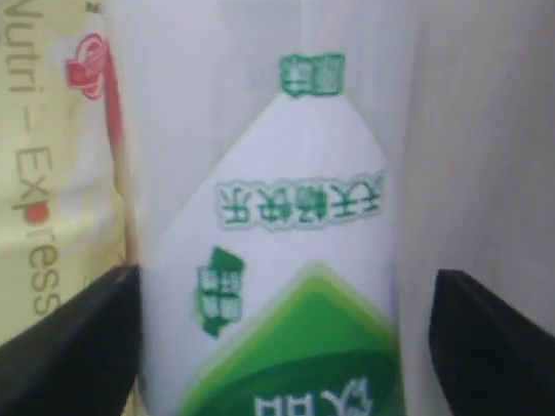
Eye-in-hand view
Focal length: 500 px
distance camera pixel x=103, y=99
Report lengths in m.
Approximately 0.130 metres.
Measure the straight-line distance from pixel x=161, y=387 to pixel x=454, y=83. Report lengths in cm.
Somewhere around 9.3 centimetres.
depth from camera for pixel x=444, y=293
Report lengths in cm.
Estimated at 11.2 centimetres.
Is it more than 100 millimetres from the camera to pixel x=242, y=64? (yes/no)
No.
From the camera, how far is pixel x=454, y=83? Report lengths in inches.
4.7 inches or so.
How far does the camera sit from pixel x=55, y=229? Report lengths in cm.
12.7 centimetres, roughly.
